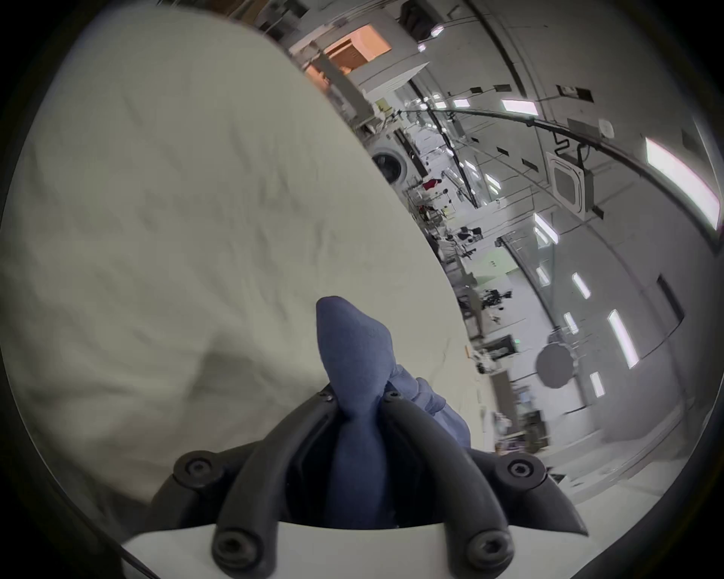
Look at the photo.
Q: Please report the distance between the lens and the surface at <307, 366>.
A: The surface at <307, 366> lies at roughly 6.8 inches from the camera.
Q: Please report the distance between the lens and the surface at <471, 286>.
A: The surface at <471, 286> lies at roughly 206.2 inches from the camera.
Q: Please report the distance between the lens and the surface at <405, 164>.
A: The surface at <405, 164> lies at roughly 73.3 inches from the camera.
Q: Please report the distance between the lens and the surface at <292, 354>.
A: The surface at <292, 354> lies at roughly 6.5 inches from the camera.
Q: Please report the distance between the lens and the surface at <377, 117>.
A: The surface at <377, 117> lies at roughly 56.4 inches from the camera.
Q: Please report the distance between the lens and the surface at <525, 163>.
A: The surface at <525, 163> lies at roughly 231.2 inches from the camera.
